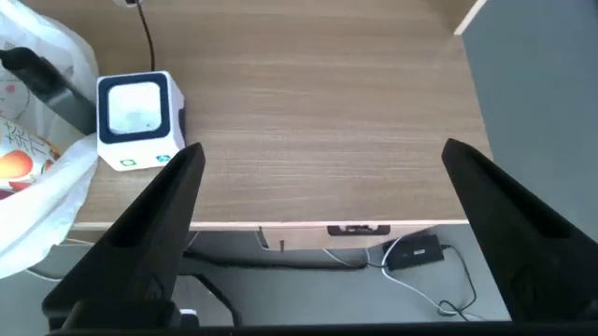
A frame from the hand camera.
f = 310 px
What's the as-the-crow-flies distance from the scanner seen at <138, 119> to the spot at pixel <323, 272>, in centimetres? 87.7
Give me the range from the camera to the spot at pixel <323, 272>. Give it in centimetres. 108.0
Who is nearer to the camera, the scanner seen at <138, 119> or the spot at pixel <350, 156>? scanner seen at <138, 119>
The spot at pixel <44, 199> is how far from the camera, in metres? 0.340
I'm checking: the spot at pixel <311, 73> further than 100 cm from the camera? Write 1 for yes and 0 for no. 0
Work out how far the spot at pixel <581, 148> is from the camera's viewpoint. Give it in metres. 1.344
